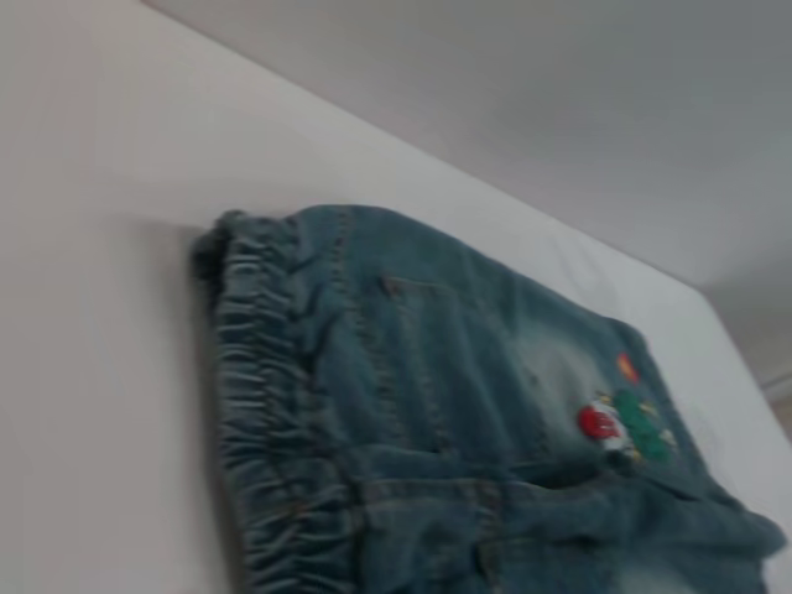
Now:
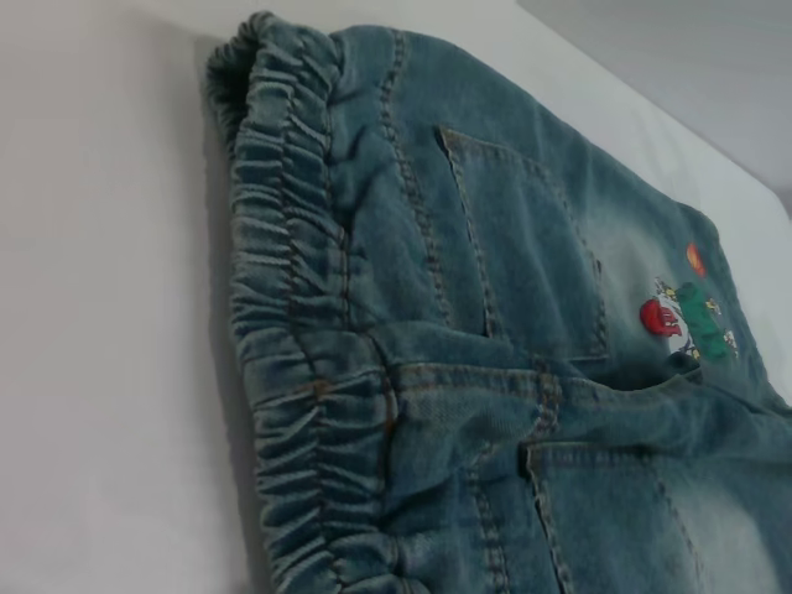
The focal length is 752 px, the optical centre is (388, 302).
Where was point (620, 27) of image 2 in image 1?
[534, 173]
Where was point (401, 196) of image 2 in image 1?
[354, 338]
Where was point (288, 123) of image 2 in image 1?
[258, 292]
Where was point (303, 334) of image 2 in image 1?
[280, 463]
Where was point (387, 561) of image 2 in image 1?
out of view
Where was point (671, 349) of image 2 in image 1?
[608, 449]
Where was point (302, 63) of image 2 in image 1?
[265, 246]
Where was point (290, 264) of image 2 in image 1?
[265, 405]
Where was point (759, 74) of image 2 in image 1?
[660, 201]
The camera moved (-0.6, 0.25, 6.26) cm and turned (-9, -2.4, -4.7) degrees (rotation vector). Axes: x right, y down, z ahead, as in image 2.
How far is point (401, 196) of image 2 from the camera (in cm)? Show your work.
In image 1: (354, 338)
Lens distortion: small
Without the rotation = (354, 338) rotated by (9, 2.4, 4.7) degrees = (387, 218)
Disparity in y = 218 − 196 = 22 px
Pixels from centre = 218 − 302 = -84 px
Depth = (focal length × move down − pixels from centre × move ahead) / disparity = (752 × 0.25 − (-84) × 6.26) / 22 = (188 − (-525.84)) / 22 = 713.84 / 22 = 32.4 cm
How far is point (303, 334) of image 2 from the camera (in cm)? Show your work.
In image 1: (280, 463)
Lens distortion: small
Without the rotation = (280, 463) rotated by (9, 2.4, 4.7) degrees = (306, 334)
Disparity in x = 306 − 303 = 3 px, too small to triangulate
Estimated depth ≈ 24.3 cm
